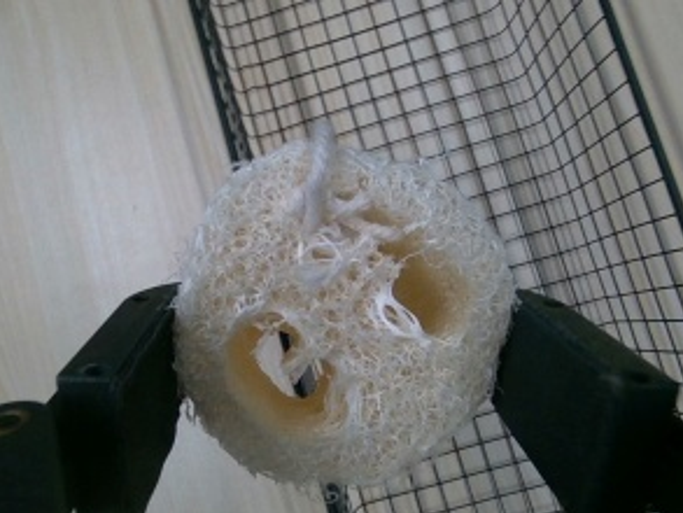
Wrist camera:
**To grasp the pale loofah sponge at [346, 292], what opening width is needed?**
0.050 m

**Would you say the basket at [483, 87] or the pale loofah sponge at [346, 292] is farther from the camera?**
The basket

